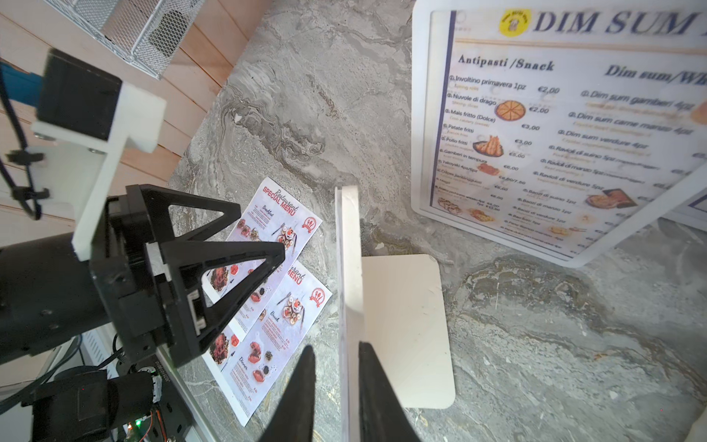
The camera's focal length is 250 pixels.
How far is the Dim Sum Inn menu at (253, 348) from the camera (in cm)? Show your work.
Physical size ≈ 20.7 cm
Edge pixels: (223, 391), (308, 270)
Size in pixels = sqrt((308 - 223)^2 + (391 - 270)^2) = 148 px
Depth = focal length * physical size / size in pixels = 250 * 20.7 / 148 = 35.0 cm
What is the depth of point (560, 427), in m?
0.223
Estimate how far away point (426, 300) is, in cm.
28.9
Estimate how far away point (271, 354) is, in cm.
34.7
